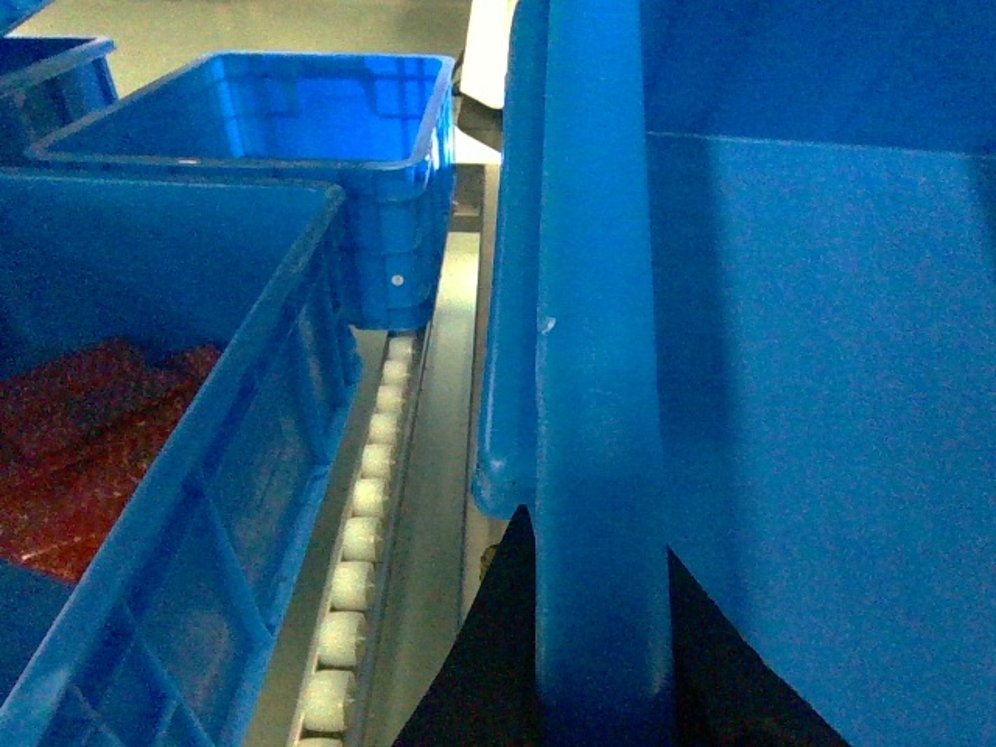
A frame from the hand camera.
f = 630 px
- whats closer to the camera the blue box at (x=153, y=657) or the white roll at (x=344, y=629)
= blue box
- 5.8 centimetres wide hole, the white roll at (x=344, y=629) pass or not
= yes
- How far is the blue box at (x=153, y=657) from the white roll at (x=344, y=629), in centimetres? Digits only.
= 15.3
